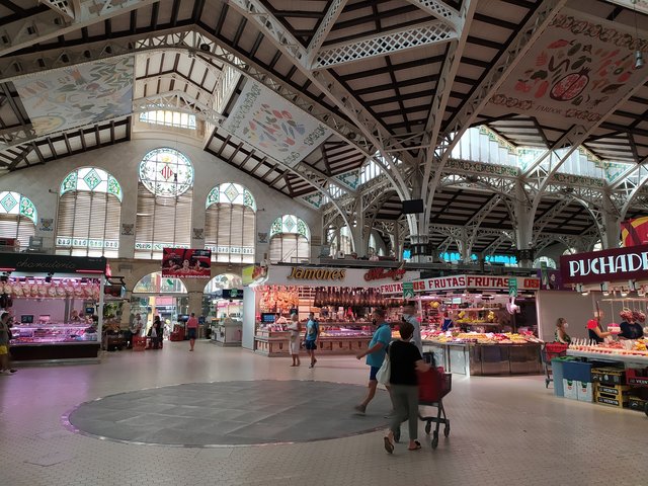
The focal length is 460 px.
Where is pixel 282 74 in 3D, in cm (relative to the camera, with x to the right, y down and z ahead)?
(-152, -626, 1708)

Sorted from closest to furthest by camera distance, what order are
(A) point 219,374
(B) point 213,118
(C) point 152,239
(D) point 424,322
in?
(A) point 219,374, (D) point 424,322, (B) point 213,118, (C) point 152,239

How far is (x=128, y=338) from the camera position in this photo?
1928cm

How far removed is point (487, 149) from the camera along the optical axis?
2394cm

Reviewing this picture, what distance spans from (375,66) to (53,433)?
12.8 metres

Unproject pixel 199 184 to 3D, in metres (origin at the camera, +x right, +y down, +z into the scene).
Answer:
(-7.86, -3.69, 29.16)

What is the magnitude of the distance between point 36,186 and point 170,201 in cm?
711

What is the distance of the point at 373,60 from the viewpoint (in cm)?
1410

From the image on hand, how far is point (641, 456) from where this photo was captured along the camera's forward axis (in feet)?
15.5

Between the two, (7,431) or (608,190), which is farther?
(608,190)

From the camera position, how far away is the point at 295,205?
31.3 m

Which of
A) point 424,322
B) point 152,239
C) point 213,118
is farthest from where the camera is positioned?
point 152,239

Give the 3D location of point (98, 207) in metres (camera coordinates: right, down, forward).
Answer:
(-13.13, -2.09, 26.81)

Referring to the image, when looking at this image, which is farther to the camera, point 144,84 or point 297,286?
point 144,84

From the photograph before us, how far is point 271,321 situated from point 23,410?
10.4m

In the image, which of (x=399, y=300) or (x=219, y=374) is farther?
(x=399, y=300)

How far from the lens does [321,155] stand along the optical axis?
23484 millimetres

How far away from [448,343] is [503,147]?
1582cm

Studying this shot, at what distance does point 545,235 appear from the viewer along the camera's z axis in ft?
116

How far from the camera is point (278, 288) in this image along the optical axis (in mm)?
17578

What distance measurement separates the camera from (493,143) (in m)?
24.0

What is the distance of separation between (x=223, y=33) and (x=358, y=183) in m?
11.8

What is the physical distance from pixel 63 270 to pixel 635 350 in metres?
14.4
